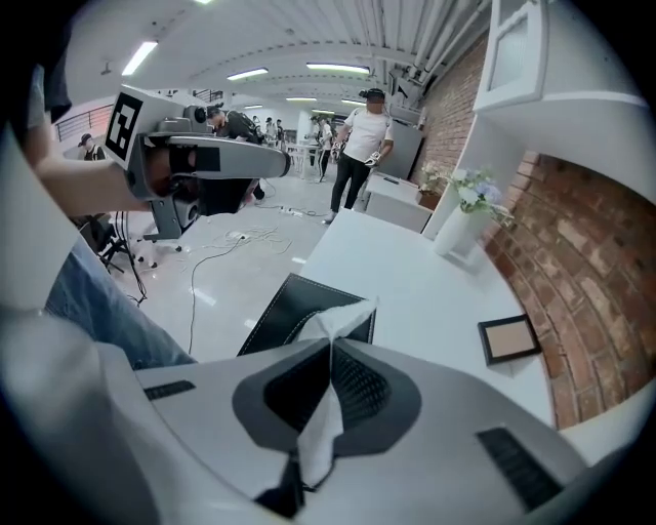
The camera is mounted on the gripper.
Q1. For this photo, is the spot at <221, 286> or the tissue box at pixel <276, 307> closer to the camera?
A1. The tissue box at pixel <276, 307>.

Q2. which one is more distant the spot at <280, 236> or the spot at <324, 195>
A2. The spot at <324, 195>.

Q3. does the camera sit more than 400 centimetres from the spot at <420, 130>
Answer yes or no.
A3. No.

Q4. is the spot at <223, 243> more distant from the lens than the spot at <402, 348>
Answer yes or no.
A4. Yes.

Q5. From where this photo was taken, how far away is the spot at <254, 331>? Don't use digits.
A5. Fourteen centimetres.

